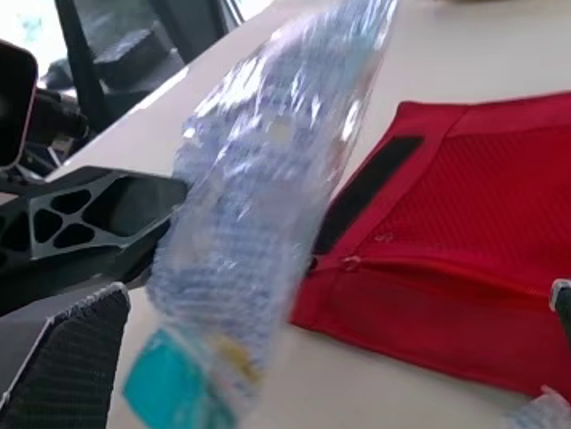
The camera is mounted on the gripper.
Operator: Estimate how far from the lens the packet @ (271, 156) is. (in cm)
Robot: About 15 centimeters.
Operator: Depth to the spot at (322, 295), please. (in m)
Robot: About 0.32 meters.
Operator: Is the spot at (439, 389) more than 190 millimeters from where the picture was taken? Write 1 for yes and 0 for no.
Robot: 1
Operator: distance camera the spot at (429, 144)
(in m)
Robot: About 0.37 meters.
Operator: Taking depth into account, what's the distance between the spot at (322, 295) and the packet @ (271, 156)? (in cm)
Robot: About 18 centimeters.
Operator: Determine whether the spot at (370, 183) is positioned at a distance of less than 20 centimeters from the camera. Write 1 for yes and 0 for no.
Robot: 0
